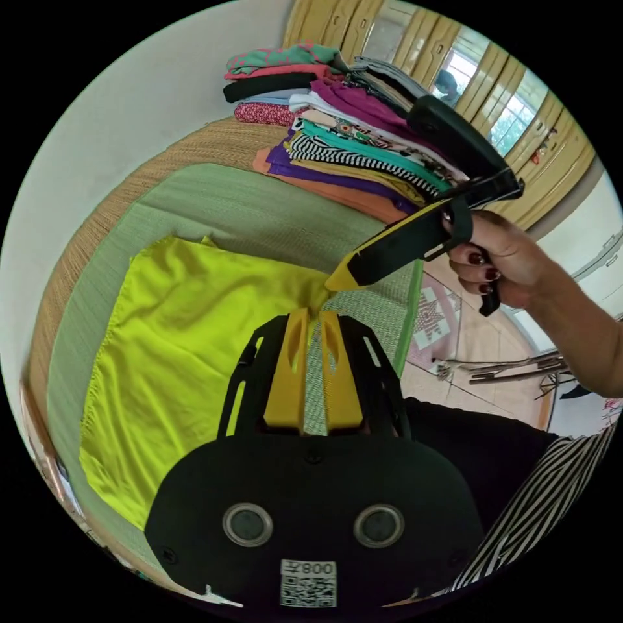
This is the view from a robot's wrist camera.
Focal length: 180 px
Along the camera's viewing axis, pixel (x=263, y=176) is 35.3 cm out.
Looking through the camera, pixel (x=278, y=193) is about 33.1 cm away.
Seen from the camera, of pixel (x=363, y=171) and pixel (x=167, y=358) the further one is pixel (x=363, y=171).
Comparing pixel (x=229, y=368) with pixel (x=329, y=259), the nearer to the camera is pixel (x=229, y=368).
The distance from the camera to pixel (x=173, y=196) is 29.3 cm.
